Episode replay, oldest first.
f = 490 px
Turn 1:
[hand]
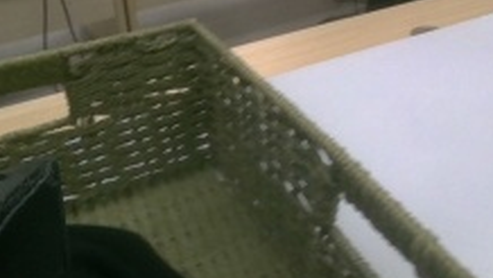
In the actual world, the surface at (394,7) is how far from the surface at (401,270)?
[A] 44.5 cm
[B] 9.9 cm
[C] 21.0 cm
[A]
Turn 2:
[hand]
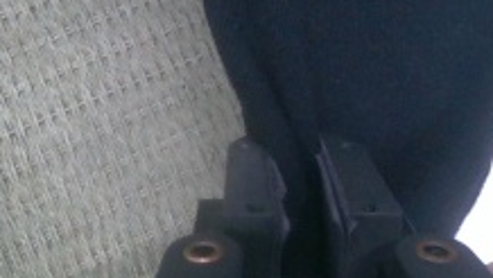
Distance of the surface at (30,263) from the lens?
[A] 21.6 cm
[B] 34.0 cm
[B]
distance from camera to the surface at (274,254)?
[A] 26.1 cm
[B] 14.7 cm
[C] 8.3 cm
[C]
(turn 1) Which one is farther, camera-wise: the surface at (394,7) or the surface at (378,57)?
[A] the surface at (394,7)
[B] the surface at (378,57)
[A]
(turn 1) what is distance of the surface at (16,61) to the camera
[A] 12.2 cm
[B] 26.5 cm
[B]
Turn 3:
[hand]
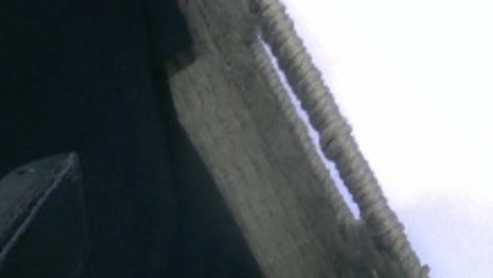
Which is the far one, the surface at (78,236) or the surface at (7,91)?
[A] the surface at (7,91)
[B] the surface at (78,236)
[A]
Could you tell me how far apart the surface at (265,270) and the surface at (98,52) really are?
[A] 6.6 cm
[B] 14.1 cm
[B]
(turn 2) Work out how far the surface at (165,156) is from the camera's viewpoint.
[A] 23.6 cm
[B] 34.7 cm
[B]
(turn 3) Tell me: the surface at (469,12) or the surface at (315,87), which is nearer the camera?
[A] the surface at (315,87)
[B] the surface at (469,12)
[A]
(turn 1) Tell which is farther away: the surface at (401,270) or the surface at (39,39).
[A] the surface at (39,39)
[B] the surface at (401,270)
[A]
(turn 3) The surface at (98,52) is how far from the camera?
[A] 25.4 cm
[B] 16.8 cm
[A]
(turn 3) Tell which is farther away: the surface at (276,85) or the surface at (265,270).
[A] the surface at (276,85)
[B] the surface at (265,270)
[B]
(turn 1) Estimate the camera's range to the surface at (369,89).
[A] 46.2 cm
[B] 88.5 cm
[A]
